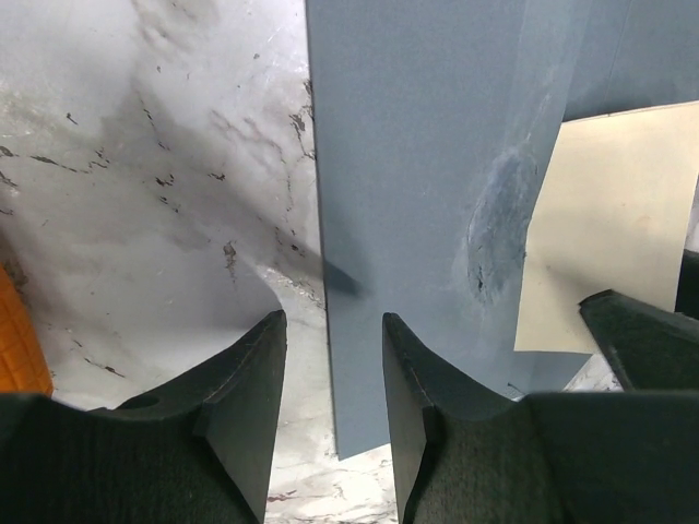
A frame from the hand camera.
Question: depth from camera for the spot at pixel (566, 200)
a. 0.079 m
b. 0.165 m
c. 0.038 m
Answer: b.

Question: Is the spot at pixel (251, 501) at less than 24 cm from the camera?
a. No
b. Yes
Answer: b.

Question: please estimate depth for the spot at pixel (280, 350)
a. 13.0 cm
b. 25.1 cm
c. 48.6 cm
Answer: a.

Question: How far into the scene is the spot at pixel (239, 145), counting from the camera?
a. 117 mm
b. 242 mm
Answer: a.

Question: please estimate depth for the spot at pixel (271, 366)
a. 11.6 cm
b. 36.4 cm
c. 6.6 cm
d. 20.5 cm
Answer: a.

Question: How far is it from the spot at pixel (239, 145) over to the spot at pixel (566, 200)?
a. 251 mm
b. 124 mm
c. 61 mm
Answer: b.

